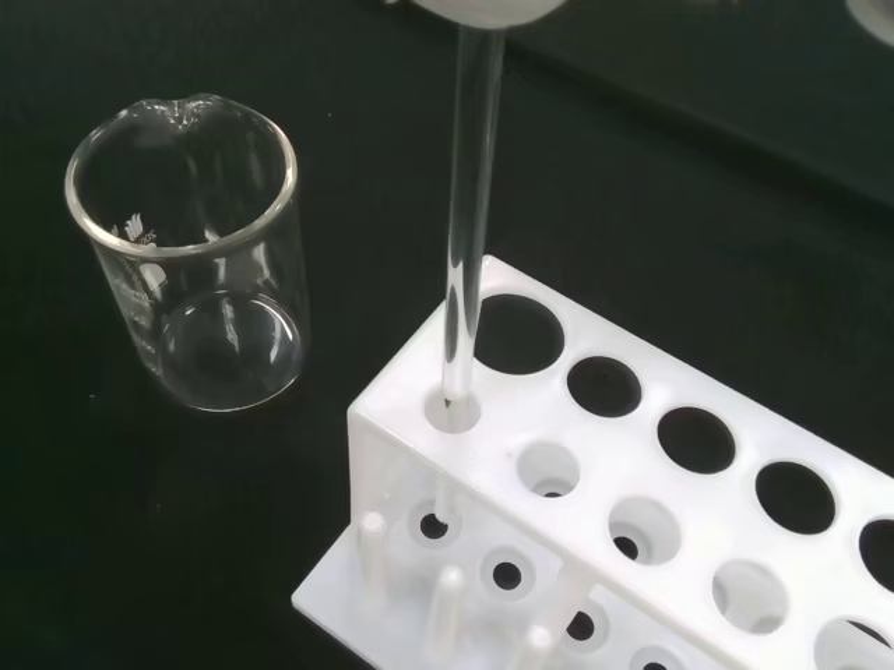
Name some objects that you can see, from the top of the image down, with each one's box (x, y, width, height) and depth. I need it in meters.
clear glass beaker: [66, 95, 243, 317]; 0.304 m
white test tube rack: [293, 258, 601, 412]; 0.216 m

